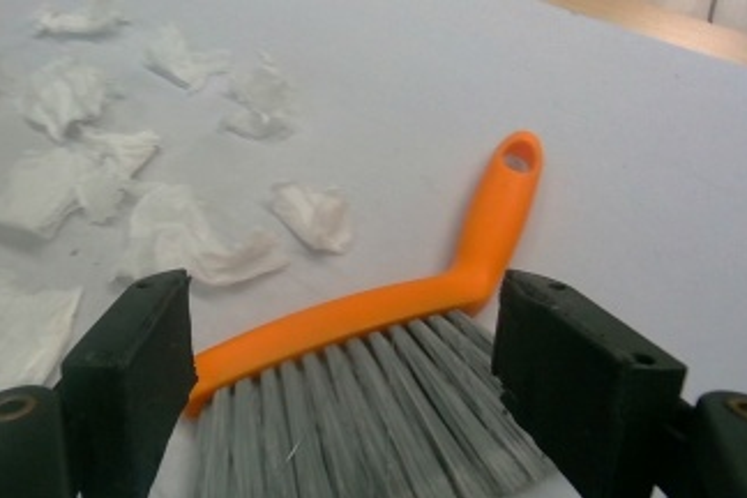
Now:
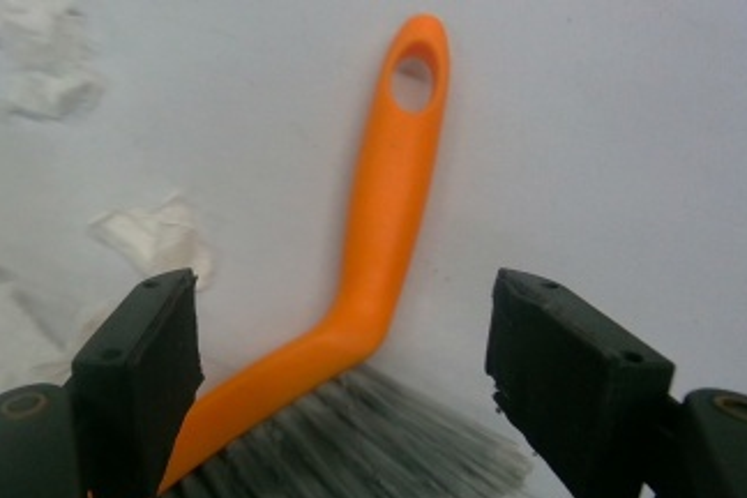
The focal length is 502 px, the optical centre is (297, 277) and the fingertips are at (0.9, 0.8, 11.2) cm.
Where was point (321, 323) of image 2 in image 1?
[441, 275]
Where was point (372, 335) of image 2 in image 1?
[482, 289]
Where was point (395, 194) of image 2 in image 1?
[503, 211]
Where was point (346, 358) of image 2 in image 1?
[462, 297]
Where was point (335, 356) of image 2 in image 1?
[451, 294]
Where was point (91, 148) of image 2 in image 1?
[276, 157]
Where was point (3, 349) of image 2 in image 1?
[179, 241]
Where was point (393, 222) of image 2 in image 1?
[501, 227]
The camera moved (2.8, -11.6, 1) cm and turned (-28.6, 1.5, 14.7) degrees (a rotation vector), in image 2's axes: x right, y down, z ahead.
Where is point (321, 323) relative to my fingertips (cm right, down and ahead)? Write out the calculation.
Match in image 1: (441, 275)
Lens distortion: small
Corrected for the turn = (441, 275) rotated by (28.6, -1.5, -14.7) degrees = (407, -39)
Parallax in y = -39 − 323 = -362 px
Pixels from centre = -39 − 277 = -316 px
Depth = (focal length × move down − pixels from centre × move ahead) ÷ parallax = (502 × (-11.6) − (-316) × 1) ÷ (-362) = (-5823.2 − (-316)) ÷ (-362) = -5507.2 ÷ (-362) = 15.2 cm
Right of the camera = (x − centre x) × depth ÷ focal length = (321 − 297) × 15.2 ÷ 502 = 0.7 cm
Down from the camera = (y − centre y) × depth ÷ focal length = (323 − 277) × 15.2 ÷ 502 = 1.4 cm
From the fingertips = (right, down, depth) − fingertips = (0.7, 1.4, 15.2) − (0.9, 0.8, 11.2) = (-0.2, 0.6, 4.0) cm
Is that point where the fingertips would close? no
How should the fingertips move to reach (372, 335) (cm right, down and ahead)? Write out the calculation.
Match in image 1: (482, 289)
Lens distortion: small
Corrected for the turn = (482, 289) rotated by (28.6, -1.5, -14.7) degrees = (455, -34)
Parallax in y = -34 − 335 = -369 px
Pixels from centre = -34 − 277 = -311 px
Depth = (focal length × move down − pixels from centre × move ahead) ÷ parallax = (502 × (-11.6) − (-311) × 1) ÷ (-369) = (-5823.2 − (-311)) ÷ (-369) = -5512.2 ÷ (-369) = 14.9 cm
Right of the camera = (x − centre x) × depth ÷ focal length = (372 − 297) × 14.9 ÷ 502 = 2.2 cm
Down from the camera = (y − centre y) × depth ÷ focal length = (335 − 277) × 14.9 ÷ 502 = 1.7 cm
From the fingertips = (right, down, depth) − fingertips = (2.2, 1.7, 14.9) − (0.9, 0.8, 11.2) = (1.3, 0.9, 3.7) cm
Is that point where the fingertips would close? no
